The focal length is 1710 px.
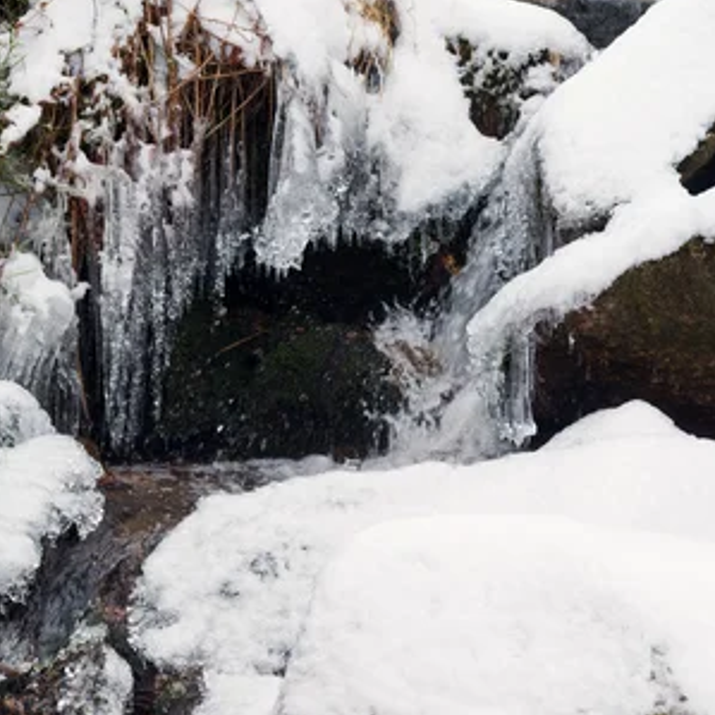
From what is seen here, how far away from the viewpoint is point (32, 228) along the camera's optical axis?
26.9ft

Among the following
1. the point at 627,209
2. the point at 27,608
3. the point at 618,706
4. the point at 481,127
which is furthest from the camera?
the point at 481,127

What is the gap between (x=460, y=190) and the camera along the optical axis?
28.1 ft

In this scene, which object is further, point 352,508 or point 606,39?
point 606,39

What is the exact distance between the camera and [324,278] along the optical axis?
8.62 metres

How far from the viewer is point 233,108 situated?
27.2ft

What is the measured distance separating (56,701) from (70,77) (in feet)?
12.1

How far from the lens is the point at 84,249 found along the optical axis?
8183 millimetres

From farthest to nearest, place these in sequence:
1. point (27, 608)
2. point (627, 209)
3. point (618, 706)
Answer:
point (627, 209) > point (27, 608) > point (618, 706)

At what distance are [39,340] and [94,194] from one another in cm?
77

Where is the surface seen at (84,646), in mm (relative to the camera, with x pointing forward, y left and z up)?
(5682, 915, -973)

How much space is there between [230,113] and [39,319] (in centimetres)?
140

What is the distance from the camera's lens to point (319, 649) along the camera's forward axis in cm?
453

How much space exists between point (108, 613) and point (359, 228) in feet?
9.66

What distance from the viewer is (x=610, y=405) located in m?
7.42

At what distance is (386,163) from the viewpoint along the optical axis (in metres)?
8.54

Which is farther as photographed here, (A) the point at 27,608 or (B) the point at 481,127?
(B) the point at 481,127

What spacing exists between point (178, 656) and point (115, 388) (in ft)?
7.89

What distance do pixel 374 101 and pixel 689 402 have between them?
2.36 m

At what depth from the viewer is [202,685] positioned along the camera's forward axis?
583 centimetres

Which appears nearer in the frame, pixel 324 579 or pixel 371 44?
pixel 324 579

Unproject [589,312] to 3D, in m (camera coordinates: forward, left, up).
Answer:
(7.27, -0.97, 0.19)

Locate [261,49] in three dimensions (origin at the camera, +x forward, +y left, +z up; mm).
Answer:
(8297, 463, 1485)
